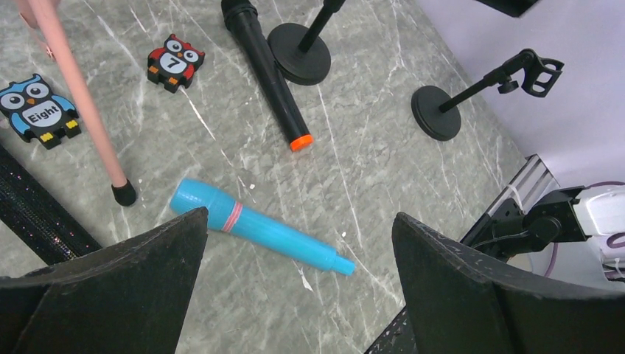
You're trying to reach the round-base mic stand at (298, 47). Move left or right? -> left
What's the forward offset of the round-base mic stand at (298, 47) from the fingertips along the tool axis? -> 395 mm
